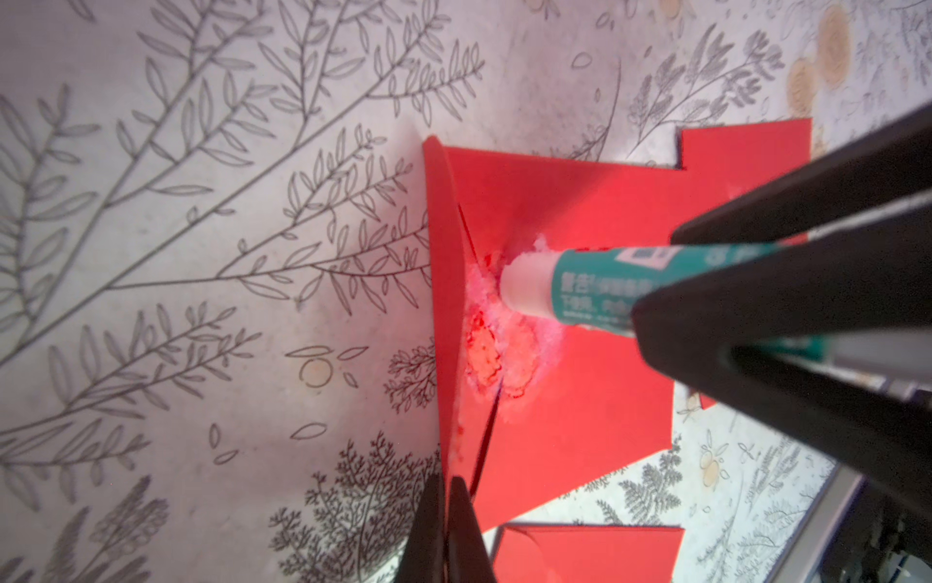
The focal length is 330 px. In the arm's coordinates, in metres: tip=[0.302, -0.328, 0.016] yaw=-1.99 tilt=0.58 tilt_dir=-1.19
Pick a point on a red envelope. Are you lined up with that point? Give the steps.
Red envelope: at (584, 418)
Going straight down, the gripper lands at: (454, 487)
Offset right in the picture: about 0.050 m
Offset up in the picture: about 0.011 m
Picture right, in the arm's axes = (cos(yaw), sin(yaw)) = (cos(-1.99), sin(-1.99)) = (-0.407, -0.913)
Picture up, in the arm's axes = (-sin(yaw), cos(yaw)) = (0.913, -0.407)
Move = offset right * picture right + offset up * picture up = 0.050 * (-0.407, -0.913) + 0.011 * (0.913, -0.407) = (-0.010, -0.050) m
Goal = tip + move = (0.302, -0.328) + (-0.010, -0.050) = (0.292, -0.378) m
Length of the move = sqrt((-0.010)^2 + (-0.050)^2) = 0.051 m
Lined up (within 0.02 m)? 0.051 >= 0.02, so no
